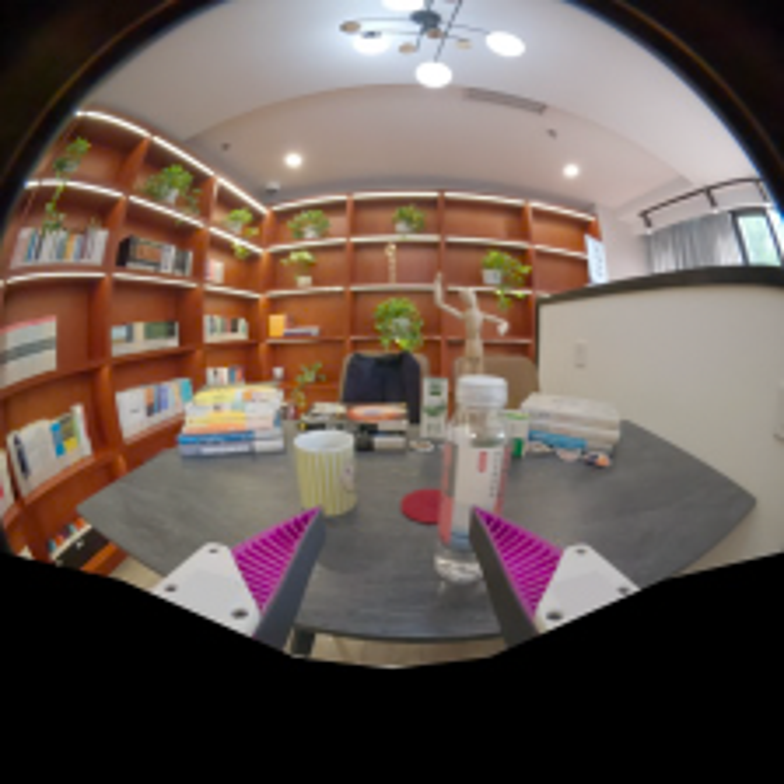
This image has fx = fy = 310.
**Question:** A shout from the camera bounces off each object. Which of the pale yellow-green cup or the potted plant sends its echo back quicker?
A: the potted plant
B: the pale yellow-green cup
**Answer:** B

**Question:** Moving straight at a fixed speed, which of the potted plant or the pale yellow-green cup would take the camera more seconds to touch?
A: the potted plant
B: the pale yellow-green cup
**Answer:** A

